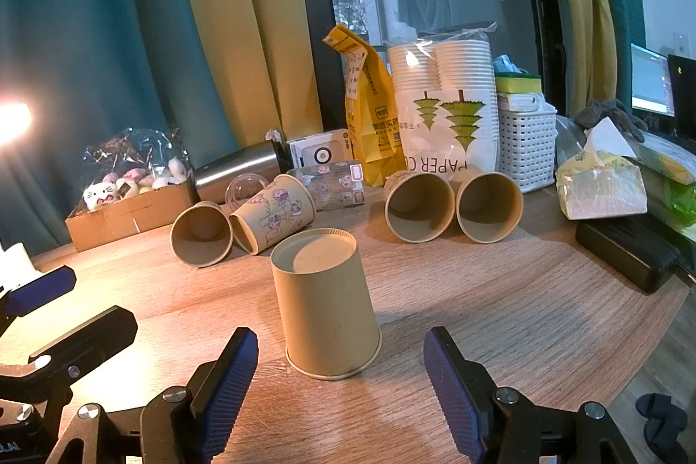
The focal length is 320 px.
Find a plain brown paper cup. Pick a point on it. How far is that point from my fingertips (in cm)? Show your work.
Where the fingertips would meet: at (343, 336), depth ≈ 12.9 cm
Plain brown paper cup: at (329, 323), depth ≈ 17.7 cm
Ahead = object depth - fingertip depth = 17.7 - 12.9 = 4.8 cm
Right of the fingertips ≈ -0.7 cm
Down from the fingertips ≈ 0.6 cm
Total distance = sqrt(ahead^2 + right^2 + down^2) = sqrt(4.8^2 + (-0.7)^2 + 0.6^2) = 4.9 cm
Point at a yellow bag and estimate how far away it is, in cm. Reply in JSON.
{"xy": [369, 89], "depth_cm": 44.5}
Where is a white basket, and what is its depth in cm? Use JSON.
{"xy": [527, 133], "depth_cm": 34.1}
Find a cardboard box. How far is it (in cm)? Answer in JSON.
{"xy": [157, 208], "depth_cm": 46.7}
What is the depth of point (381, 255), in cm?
31.5
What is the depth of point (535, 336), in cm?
18.7
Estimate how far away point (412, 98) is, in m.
0.366
